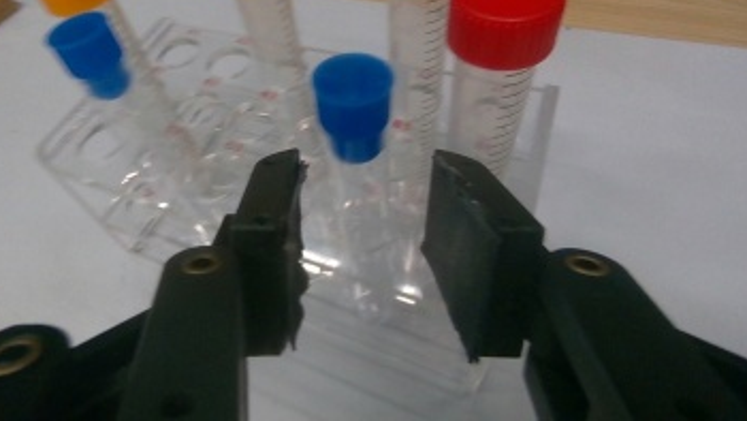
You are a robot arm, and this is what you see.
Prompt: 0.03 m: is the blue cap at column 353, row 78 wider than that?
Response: no

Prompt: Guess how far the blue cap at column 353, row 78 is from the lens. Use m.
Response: 0.089

